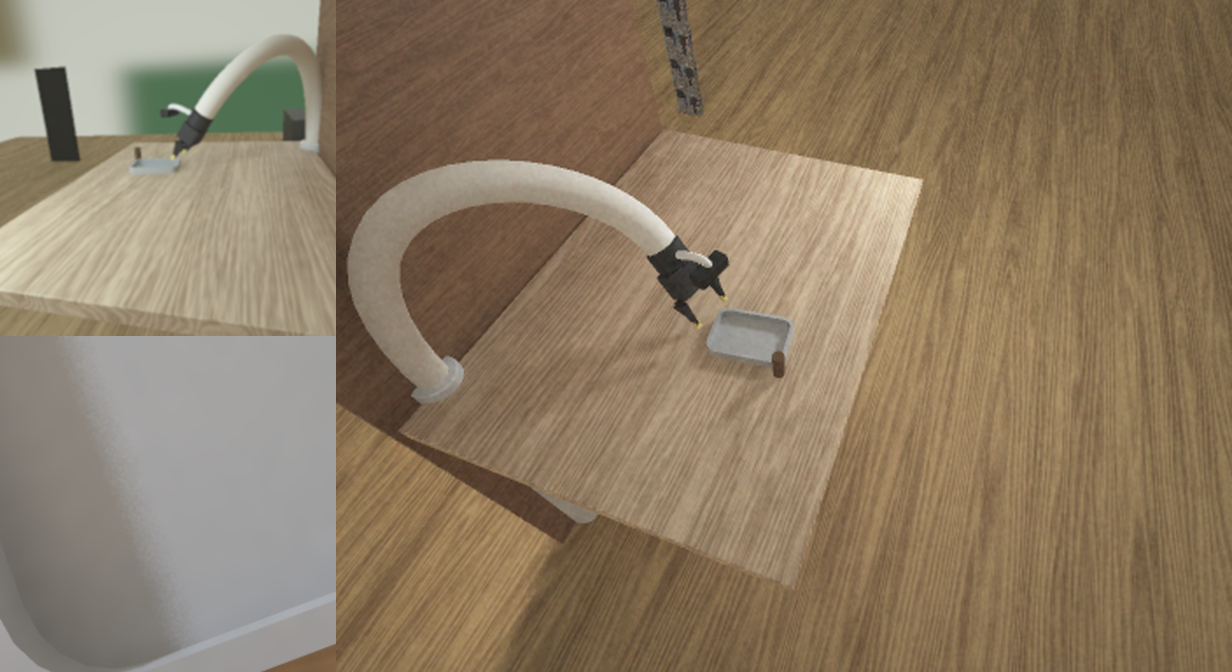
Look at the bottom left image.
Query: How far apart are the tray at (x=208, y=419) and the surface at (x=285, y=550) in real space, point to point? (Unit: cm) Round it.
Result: 3cm or so.
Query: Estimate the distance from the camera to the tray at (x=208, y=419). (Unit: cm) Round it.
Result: 16cm from the camera.
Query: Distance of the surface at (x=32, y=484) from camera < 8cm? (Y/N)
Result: N
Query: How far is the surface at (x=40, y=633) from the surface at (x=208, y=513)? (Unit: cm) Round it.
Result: Best guess: 4cm.
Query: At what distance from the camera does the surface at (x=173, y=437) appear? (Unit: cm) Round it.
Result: Roughly 16cm.
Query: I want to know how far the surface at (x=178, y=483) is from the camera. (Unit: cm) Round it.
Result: Maybe 16cm.
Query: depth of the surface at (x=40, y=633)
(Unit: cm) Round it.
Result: Depth: 16cm.
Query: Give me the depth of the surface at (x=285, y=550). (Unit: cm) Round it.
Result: 16cm.
